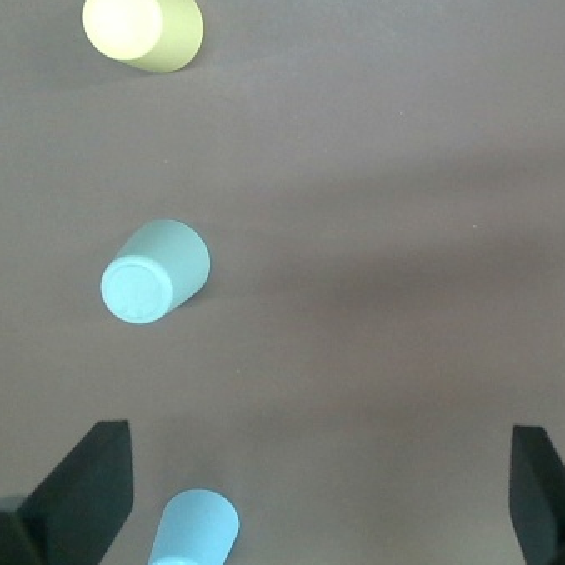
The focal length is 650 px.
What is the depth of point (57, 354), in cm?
59.7
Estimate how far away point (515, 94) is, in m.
0.546
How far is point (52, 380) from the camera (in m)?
0.602
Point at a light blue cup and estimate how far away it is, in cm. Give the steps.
Pixel: (190, 550)
Endpoints: (155, 536), (224, 562)
Size in pixels = sqrt((224 - 155)^2 + (562 - 536)^2) = 74 px
True size ≈ 6.5 cm
Depth = focal length * true size / size in pixels = 650 * 6.5 / 74 = 57.1 cm
